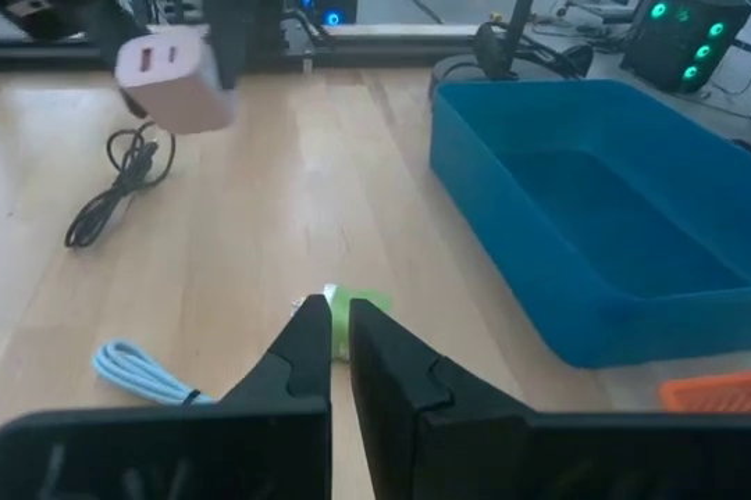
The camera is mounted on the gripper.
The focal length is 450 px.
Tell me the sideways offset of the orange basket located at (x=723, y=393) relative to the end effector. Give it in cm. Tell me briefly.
Roughly 16.4 cm to the right for the orange basket.
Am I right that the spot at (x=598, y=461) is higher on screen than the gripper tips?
No.
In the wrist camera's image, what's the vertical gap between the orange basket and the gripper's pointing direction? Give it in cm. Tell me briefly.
Just 7.0 cm down.
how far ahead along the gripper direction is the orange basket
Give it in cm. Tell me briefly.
That'd be 6.1 cm.
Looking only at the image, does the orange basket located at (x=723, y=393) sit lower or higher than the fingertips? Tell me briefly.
In the image, the orange basket located at (x=723, y=393) appears lower than the fingertips.
